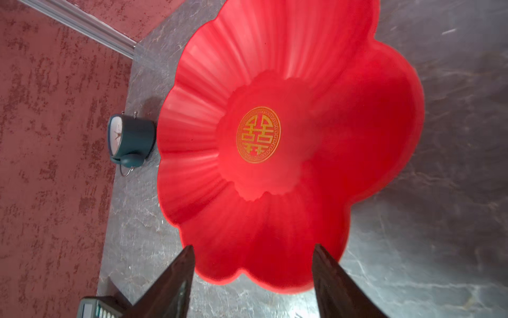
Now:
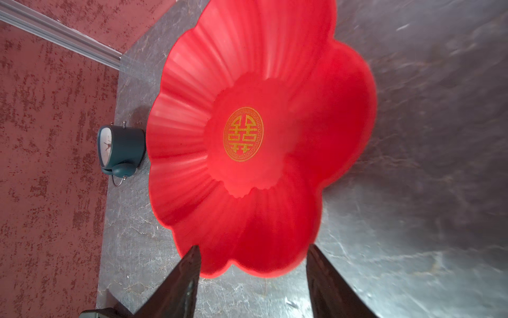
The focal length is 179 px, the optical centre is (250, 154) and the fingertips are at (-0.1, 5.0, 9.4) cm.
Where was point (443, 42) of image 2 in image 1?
[497, 51]
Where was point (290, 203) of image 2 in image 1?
[307, 213]
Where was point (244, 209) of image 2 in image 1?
[255, 213]
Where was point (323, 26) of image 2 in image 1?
[360, 25]
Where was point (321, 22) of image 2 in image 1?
[358, 20]
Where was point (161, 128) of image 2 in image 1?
[172, 122]
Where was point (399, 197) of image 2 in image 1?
[432, 219]
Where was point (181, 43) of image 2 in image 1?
[199, 36]
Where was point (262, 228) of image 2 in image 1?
[275, 237]
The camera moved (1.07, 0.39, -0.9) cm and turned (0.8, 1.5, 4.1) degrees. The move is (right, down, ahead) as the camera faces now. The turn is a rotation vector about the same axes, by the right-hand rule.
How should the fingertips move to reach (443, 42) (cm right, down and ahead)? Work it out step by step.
In image 1: (497, 51)
Lens distortion: small
With the camera's turn undone = (497, 51) rotated by (-0.8, -1.5, -4.1) degrees = (474, 41)
Disparity in x = 474 - 443 = 31 px
Pixels from centre = 474 - 250 = 224 px
Depth = (focal length * move right - pixels from centre * move ahead) / disparity = (179 * 1.07 - 224 * (-0.9)) / 31 = (191.53 - (-201.6)) / 31 = 393.13 / 31 = 12.7 cm
Right of the camera ~ 13.7 cm
Down from the camera ~ -7.5 cm
Offset = (right, down, depth) - fingertips = (13.7, -7.5, 12.7) - (-0.1, 5.0, 9.4) = (13.8, -12.5, 3.3) cm
Between the fingers? no
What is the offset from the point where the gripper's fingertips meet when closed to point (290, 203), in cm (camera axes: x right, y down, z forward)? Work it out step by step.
In image 1: (307, 213)
Lens distortion: small
With the camera's turn undone = (307, 213) rotated by (-0.8, -1.5, -4.1) degrees = (306, 211)
Disparity in x = 306 - 290 = 16 px
Pixels from centre = 306 - 250 = 56 px
Depth = (focal length * move right - pixels from centre * move ahead) / disparity = (179 * 1.07 - 56 * (-0.9)) / 16 = (191.53 - (-50.4)) / 16 = 241.93 / 16 = 15.1 cm
Right of the camera ~ 3.4 cm
Down from the camera ~ 3.9 cm
Offset = (right, down, depth) - fingertips = (3.4, 3.9, 15.1) - (-0.1, 5.0, 9.4) = (3.5, -1.1, 5.7) cm
Between the fingers? no
